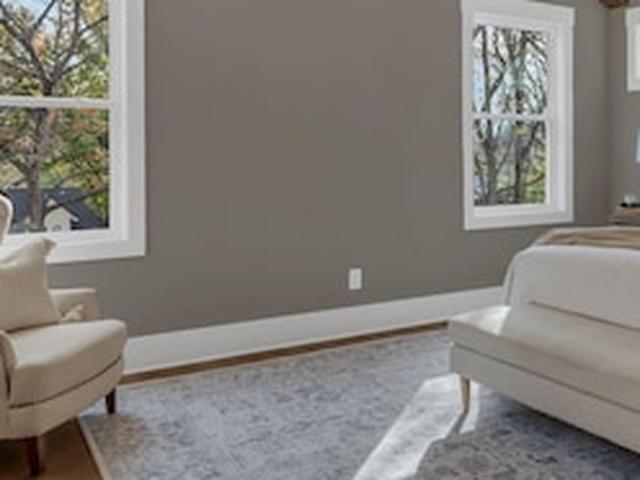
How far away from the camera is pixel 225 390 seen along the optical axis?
4103mm

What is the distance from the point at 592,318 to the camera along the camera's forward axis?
3.21m

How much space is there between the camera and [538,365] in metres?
2.99

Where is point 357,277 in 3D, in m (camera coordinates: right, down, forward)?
(0.27, 0.23, 5.01)

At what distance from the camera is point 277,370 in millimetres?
4374

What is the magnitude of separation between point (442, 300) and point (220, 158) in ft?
5.93

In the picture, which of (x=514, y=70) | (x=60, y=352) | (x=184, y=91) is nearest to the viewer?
(x=60, y=352)

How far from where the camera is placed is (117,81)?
4.35 meters

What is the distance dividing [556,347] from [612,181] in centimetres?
348

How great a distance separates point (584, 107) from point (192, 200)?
10.3 feet

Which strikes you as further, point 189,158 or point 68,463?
point 189,158

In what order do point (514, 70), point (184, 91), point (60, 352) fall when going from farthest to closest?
point (514, 70) > point (184, 91) > point (60, 352)

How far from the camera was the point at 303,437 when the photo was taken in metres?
3.42

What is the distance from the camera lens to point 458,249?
211 inches

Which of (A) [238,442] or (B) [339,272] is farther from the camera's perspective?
(B) [339,272]

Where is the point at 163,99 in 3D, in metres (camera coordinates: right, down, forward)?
(-0.80, -0.77, 4.38)

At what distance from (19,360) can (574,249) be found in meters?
2.30

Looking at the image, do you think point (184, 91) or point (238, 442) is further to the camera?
point (184, 91)

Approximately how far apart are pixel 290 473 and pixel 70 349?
0.99 meters

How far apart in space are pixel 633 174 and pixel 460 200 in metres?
1.56

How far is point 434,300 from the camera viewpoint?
5274 mm

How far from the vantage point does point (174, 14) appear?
4361mm

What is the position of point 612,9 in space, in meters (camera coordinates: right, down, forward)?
(2.34, -1.86, 5.72)
